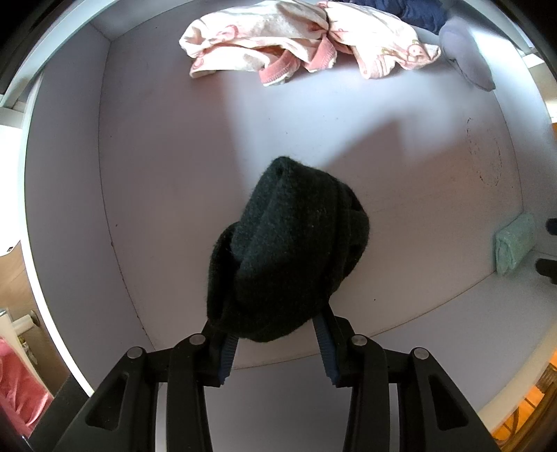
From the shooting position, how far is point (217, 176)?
190mm

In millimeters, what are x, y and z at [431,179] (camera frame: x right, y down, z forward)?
(175, -70, 187)

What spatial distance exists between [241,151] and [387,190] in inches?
5.90

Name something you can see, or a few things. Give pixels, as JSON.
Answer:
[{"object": "navy fabric", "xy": [414, 12]}, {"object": "white drawer", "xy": [66, 194]}, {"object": "pink-and-cream patterned garment", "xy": [299, 38]}, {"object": "dark green knit hat", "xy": [292, 250]}]

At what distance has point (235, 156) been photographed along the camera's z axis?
0.613 ft

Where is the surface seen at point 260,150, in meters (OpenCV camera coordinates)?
(-0.015, -0.084, 0.186)

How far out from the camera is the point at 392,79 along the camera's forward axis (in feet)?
0.549

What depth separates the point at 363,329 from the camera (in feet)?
0.642

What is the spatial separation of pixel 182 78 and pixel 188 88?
0.020 metres

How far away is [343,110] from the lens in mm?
178

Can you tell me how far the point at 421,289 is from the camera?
18.8cm

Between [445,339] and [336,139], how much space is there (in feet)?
0.768

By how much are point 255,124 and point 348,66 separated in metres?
0.129

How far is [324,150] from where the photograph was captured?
0.187 meters

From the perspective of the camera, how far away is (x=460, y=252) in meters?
0.186
